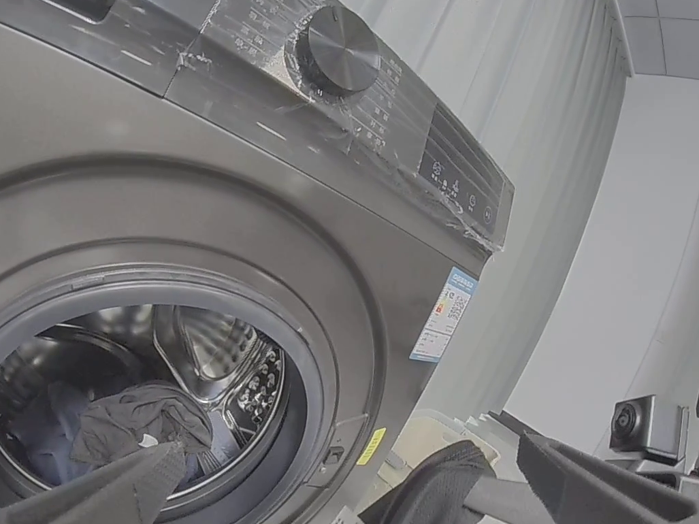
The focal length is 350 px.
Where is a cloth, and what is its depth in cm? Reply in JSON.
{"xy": [114, 426], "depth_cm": 36.6}
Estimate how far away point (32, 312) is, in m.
0.163
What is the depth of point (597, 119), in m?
1.890
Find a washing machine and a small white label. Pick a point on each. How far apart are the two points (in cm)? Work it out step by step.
Washing machine: at (96, 146), depth ≈ 15.9 cm
Small white label: at (446, 313), depth ≈ 39.2 cm
Offset across the image ≈ 27.3 cm
Depth offset = 39.2 − 15.9 = 23.3 cm
Total distance = √(offset across the image² + depth offset²) = √(27.3² + 23.3²) = 35.9 cm
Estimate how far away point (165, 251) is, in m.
0.210
